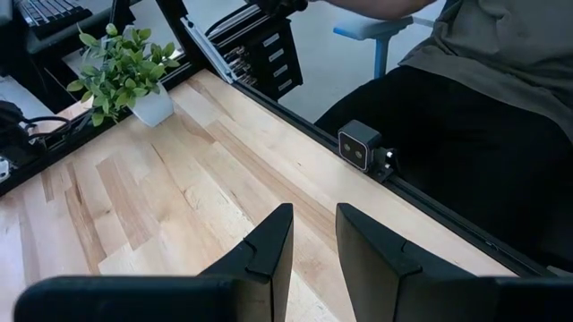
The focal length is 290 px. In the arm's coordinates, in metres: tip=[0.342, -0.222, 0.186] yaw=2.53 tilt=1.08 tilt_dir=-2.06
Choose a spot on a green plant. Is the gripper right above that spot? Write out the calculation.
Green plant: pixel (120, 81)
Where the gripper would land: below the image
Offset right in the image ≈ -0.292 m
Offset up in the image ≈ 0.318 m
Image right, in the arm's axes = (cos(yaw), sin(yaw)) = (cos(2.53), sin(2.53)) = (-0.819, 0.574)
Image up, in the arm's axes = (-sin(yaw), cos(yaw)) = (-0.574, -0.819)
Move = offset right × image right + offset up × image up = -0.292 × (-0.819, 0.574) + 0.318 × (-0.574, -0.819) = (0.057, -0.428) m
Target = tip + move = (0.342, -0.222) + (0.057, -0.428) = (0.399, -0.650) m
Distance to move = √(0.057² + (-0.428)²) = 0.432 m
Lined up (within 0.02 m)? 0.432 ≥ 0.02, so no
